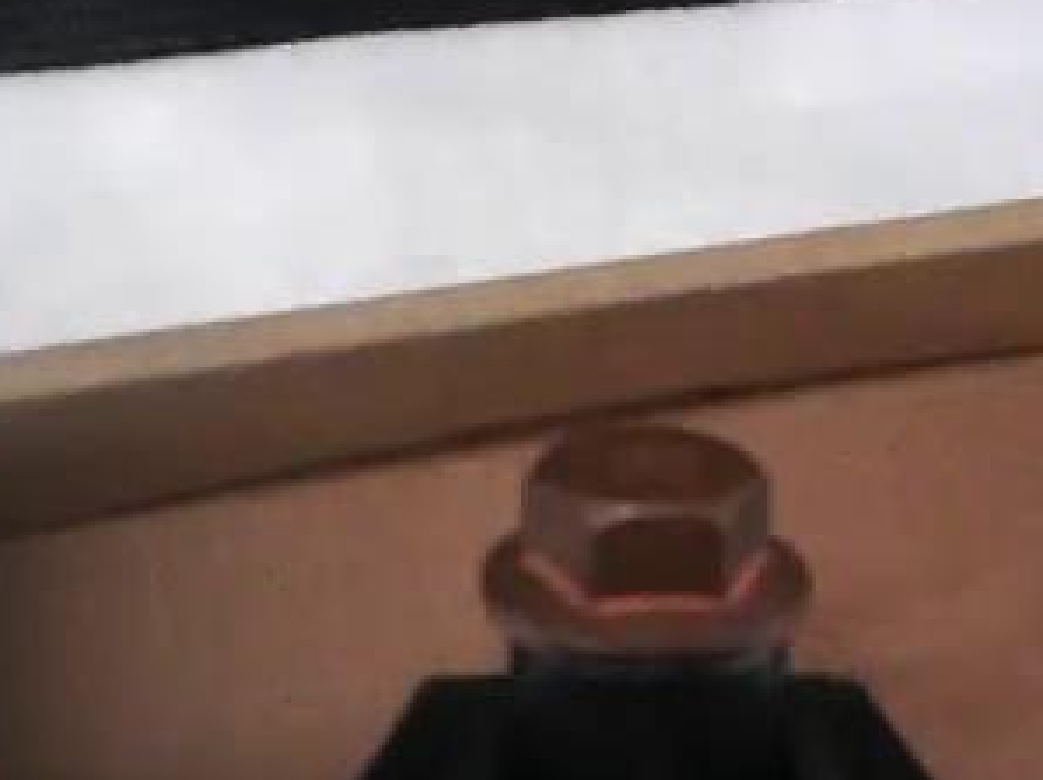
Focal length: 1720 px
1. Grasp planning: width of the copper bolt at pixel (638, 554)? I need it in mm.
16 mm
